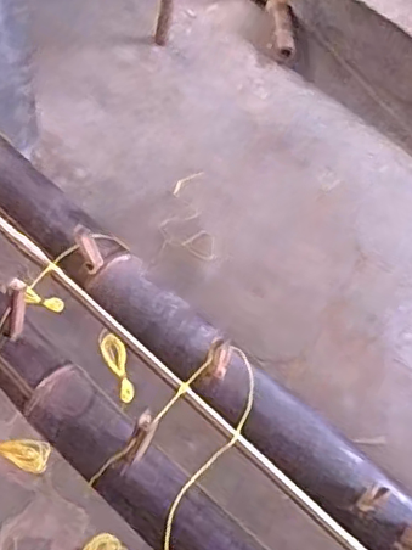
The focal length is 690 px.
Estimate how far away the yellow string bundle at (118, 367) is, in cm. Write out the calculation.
Opposite edges: (104, 330), (132, 400)
Real size ≈ 10.0 cm
Size in the image = √((132 - 104)² + (400 - 330)²) = 75 px
Depth = focal length × real size / size in the image = 690 × 10.0 / 75 = 92.0 cm
